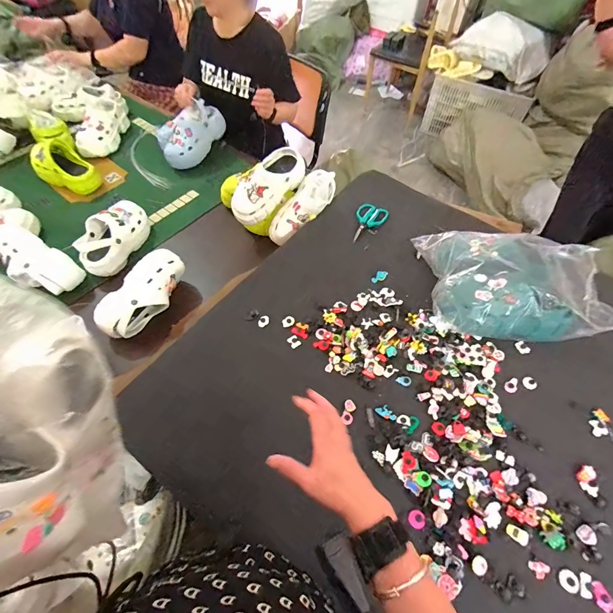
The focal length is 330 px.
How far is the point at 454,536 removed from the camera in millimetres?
532

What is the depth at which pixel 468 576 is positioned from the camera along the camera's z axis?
0.510 meters

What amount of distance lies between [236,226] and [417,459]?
82.3 cm

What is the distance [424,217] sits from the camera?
3.048 feet

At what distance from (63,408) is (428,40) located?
106.16 inches

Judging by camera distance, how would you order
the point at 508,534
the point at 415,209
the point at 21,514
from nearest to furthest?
the point at 21,514 → the point at 508,534 → the point at 415,209

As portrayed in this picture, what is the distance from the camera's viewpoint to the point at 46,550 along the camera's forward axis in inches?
13.29

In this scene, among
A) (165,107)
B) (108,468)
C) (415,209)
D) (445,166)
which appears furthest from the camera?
(445,166)

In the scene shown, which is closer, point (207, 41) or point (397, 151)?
point (207, 41)

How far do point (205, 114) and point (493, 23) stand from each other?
1.892m

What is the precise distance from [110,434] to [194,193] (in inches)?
33.88

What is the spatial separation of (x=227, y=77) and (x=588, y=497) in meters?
1.550

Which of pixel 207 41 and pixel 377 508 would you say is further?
pixel 207 41

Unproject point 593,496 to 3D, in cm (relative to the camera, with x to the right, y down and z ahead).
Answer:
(48.8, 32.3, 56.9)

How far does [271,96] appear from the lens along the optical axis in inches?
43.36

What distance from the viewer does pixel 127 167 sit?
121.5 centimetres

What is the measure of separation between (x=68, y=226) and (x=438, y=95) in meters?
2.389

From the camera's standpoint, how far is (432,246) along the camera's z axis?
80.8cm

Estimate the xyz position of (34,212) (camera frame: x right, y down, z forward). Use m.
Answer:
(-0.833, -0.286, 1.025)

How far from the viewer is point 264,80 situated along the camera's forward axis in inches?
48.82

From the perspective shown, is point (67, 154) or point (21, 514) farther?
point (67, 154)

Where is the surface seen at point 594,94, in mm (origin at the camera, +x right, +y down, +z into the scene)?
(1481, -1094, 1724)

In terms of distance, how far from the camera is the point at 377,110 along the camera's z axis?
247.1 centimetres
